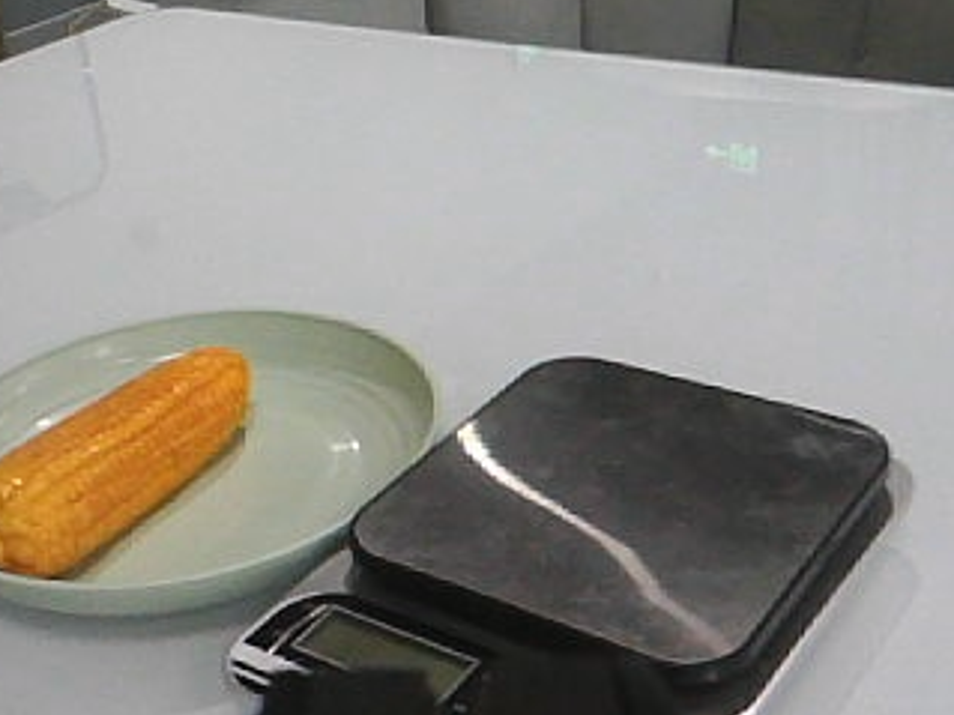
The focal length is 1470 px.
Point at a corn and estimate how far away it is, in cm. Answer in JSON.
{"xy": [85, 480], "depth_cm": 50.5}
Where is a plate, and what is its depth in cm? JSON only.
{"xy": [345, 399], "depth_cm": 59.6}
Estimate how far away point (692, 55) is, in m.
1.270
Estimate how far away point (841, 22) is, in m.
1.172
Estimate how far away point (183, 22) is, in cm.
119.0
